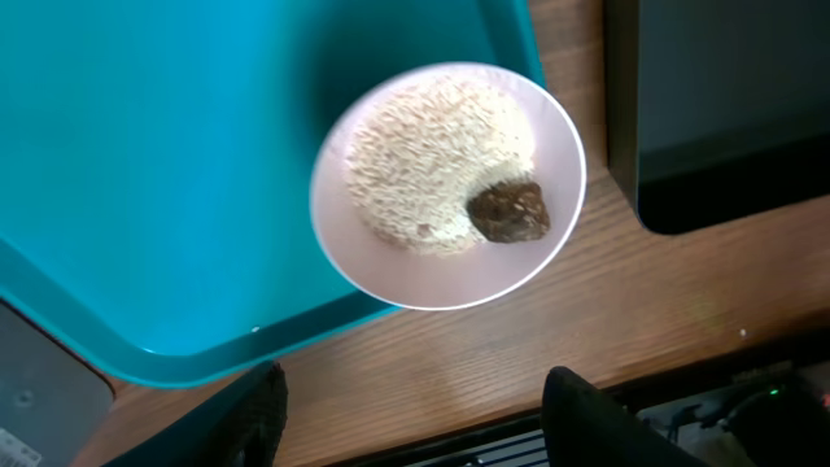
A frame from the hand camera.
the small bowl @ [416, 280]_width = 123 mm.
